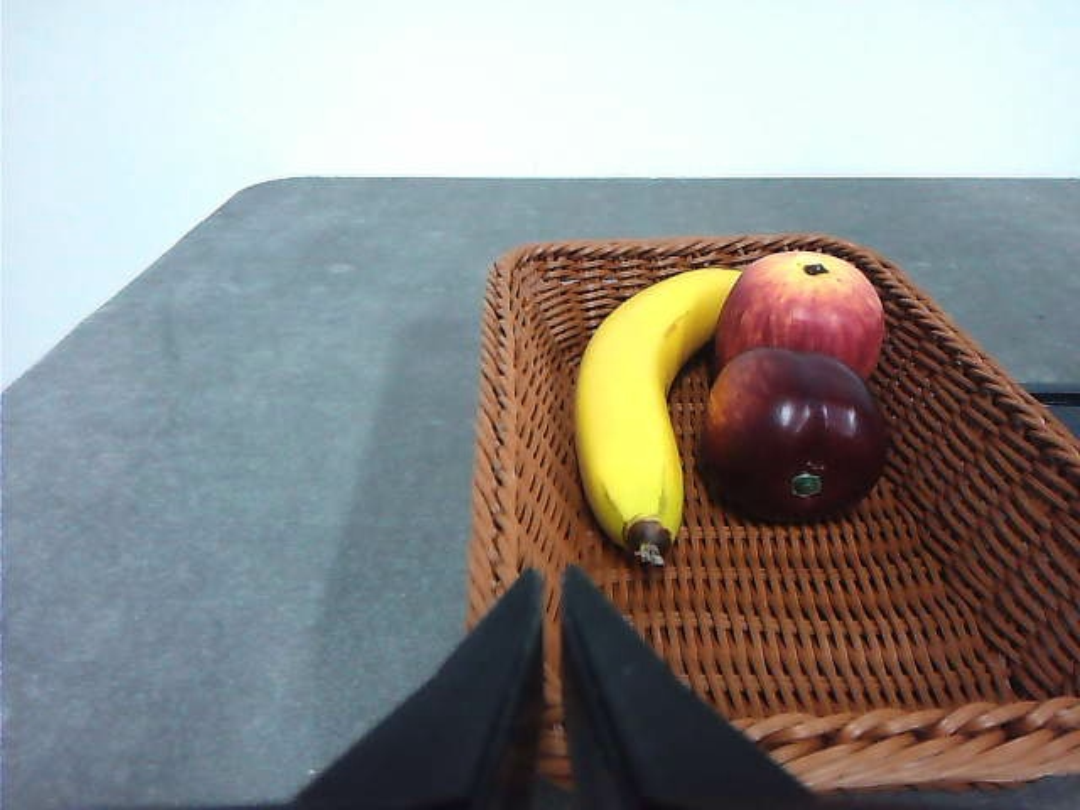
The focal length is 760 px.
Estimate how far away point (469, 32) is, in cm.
65.3
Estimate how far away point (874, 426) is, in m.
0.271
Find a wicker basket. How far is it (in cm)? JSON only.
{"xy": [895, 642], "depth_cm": 24.9}
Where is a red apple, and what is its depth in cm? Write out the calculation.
Position in the image: (804, 302)
Endpoints: (722, 308), (882, 317)
Apparent size = sqrt((882 - 722)^2 + (317 - 308)^2) = 160 px
Real size ≈ 6.6 cm
Depth = focal length * real size / apparent size = 760 * 6.6 / 160 = 31.4 cm
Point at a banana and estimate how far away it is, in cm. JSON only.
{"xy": [635, 353], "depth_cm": 32.2}
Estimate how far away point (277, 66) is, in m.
0.662
